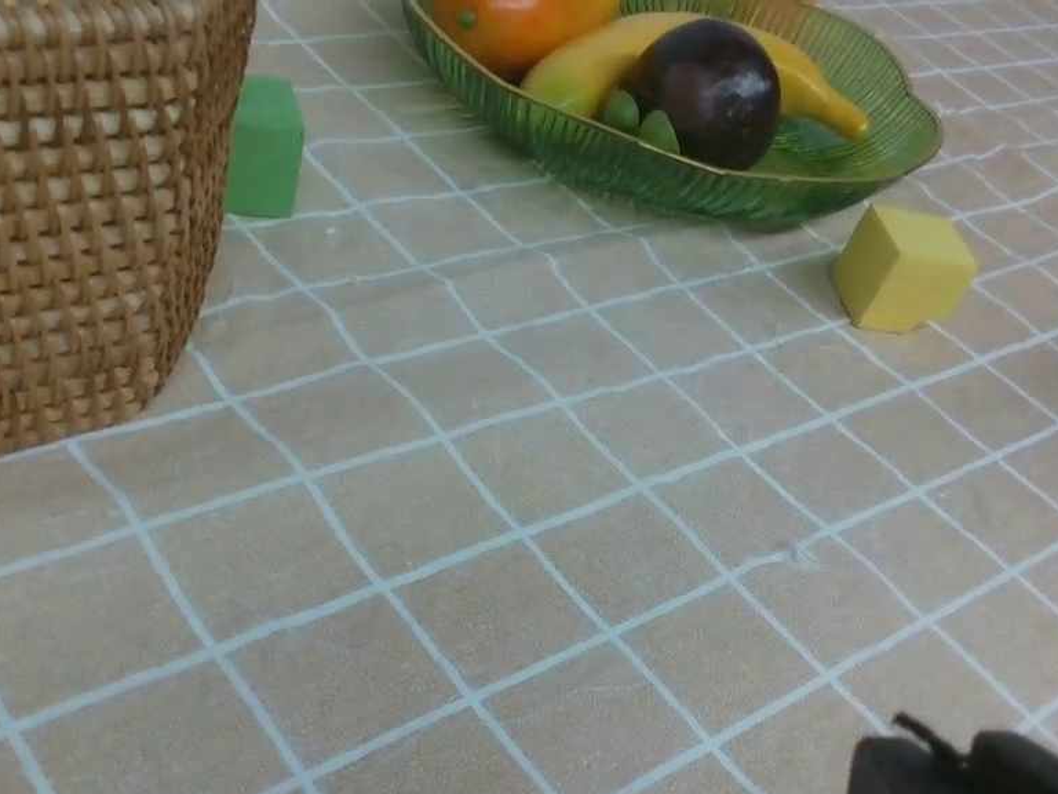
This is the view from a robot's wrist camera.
The yellow cube near <905, 266>: how wide? Answer: around 5.0cm
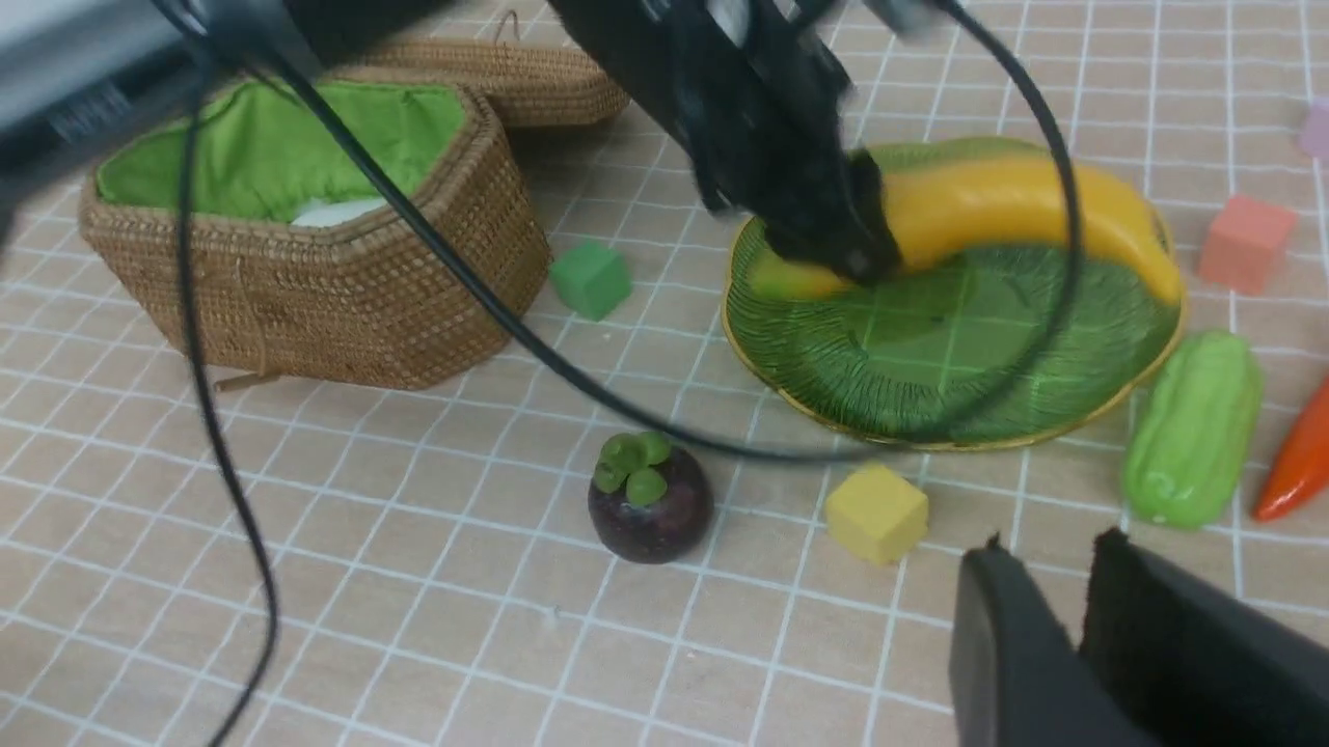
The mangosteen near <652, 501>: how wide? Answer: around 6.2cm
